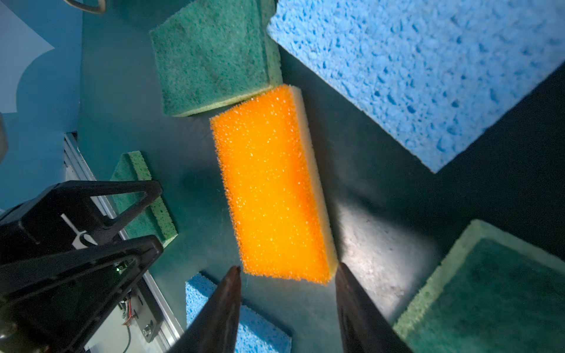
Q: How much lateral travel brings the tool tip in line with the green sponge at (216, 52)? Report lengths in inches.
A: Just about 1.8 in to the left.
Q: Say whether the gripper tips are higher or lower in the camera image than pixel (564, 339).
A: The gripper tips are higher in the camera image.
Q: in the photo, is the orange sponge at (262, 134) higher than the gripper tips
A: Yes.
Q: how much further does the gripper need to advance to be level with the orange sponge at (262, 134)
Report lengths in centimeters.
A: It's 5.4 cm.
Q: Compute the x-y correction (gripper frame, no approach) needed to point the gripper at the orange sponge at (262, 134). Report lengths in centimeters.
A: Move the gripper 1.3 cm to the left and 5.1 cm up.
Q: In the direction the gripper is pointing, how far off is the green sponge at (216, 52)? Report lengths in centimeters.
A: Still 9.3 cm.
